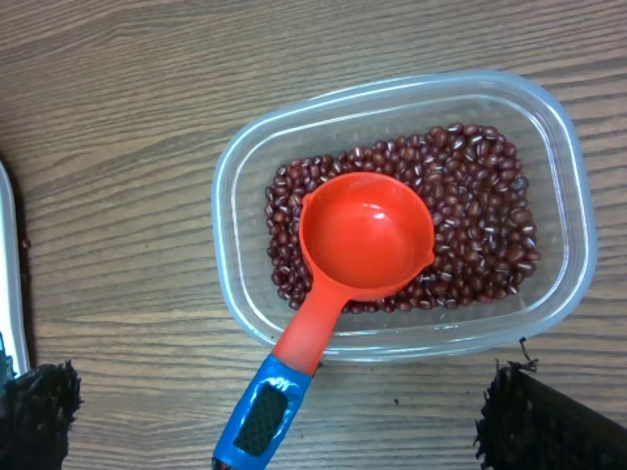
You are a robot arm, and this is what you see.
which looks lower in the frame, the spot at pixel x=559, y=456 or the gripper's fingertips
the spot at pixel x=559, y=456
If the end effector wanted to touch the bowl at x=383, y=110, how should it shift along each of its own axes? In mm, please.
right by 44, then up by 42, then forward by 127
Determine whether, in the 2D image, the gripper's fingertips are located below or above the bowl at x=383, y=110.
below
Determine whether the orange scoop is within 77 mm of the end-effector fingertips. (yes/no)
no
